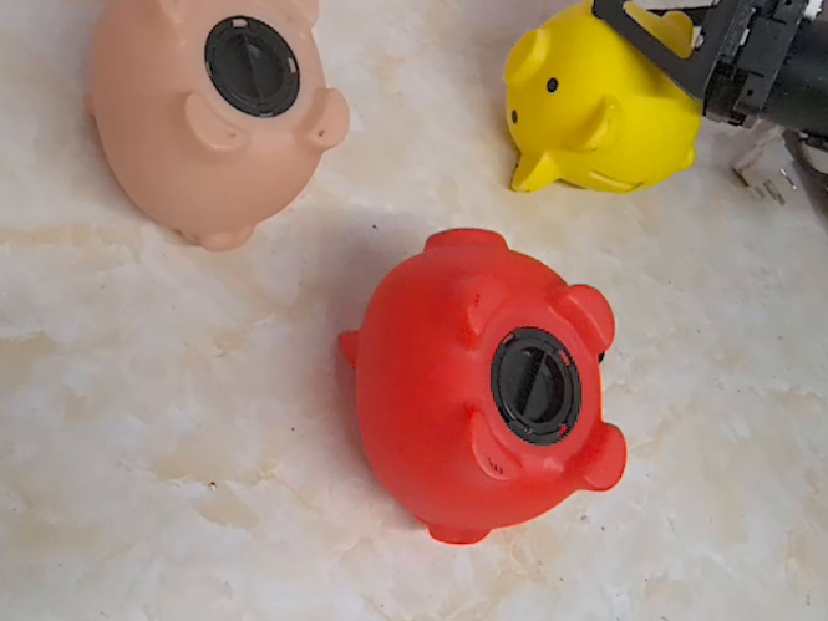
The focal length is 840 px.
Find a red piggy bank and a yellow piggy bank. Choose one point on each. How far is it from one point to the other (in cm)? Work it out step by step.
Red piggy bank: pixel (476, 347), depth ≈ 31.8 cm
Yellow piggy bank: pixel (600, 120), depth ≈ 44.6 cm
Difference in the image plane ≈ 13.6 cm
Depth difference = 44.6 - 31.8 = 12.8 cm
Straight-line distance = √(difference in the image plane² + depth difference²) = √(13.6² + 12.8²) = 18.7 cm
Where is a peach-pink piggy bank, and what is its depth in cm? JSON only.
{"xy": [219, 115], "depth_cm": 32.9}
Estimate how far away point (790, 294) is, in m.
0.567
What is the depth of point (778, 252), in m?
0.584
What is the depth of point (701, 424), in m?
0.481
